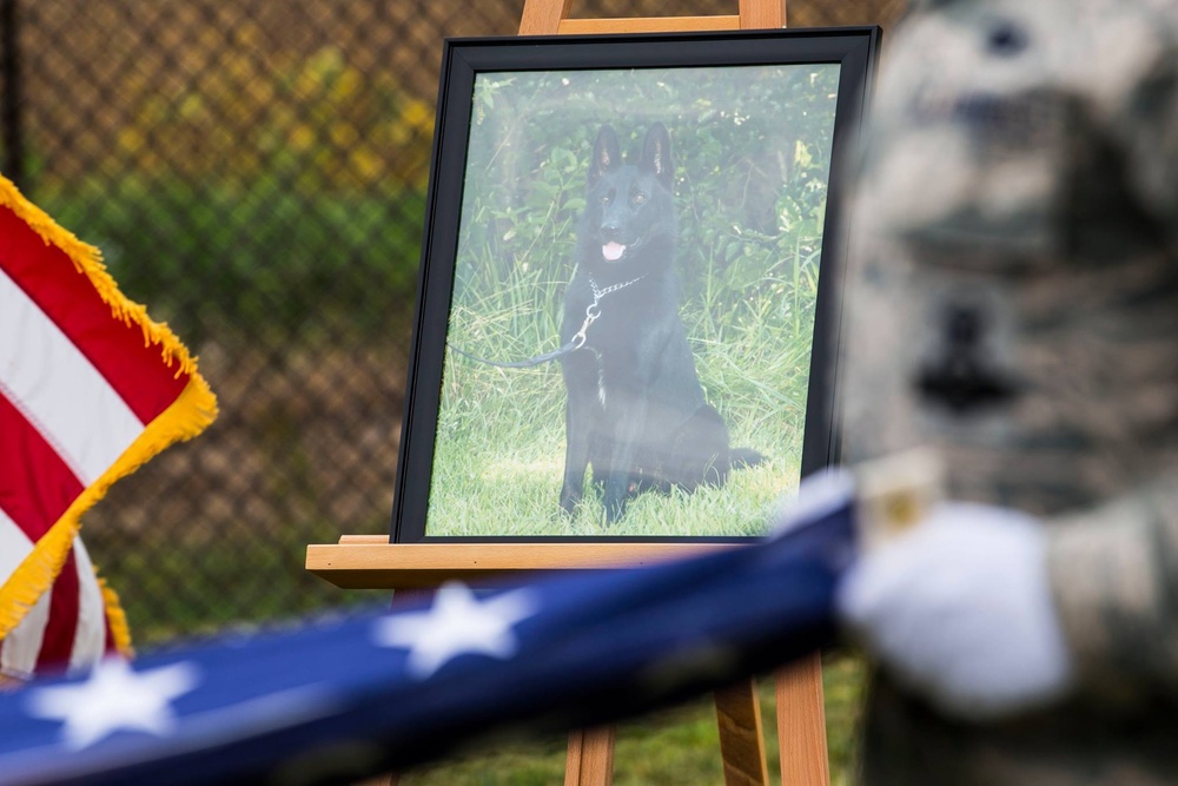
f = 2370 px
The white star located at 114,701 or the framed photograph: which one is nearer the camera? The white star.
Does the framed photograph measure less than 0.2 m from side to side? No.
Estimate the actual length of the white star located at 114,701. About 0.10 m.
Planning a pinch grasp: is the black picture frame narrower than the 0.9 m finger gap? Yes.
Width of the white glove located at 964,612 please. About 0.11 m.
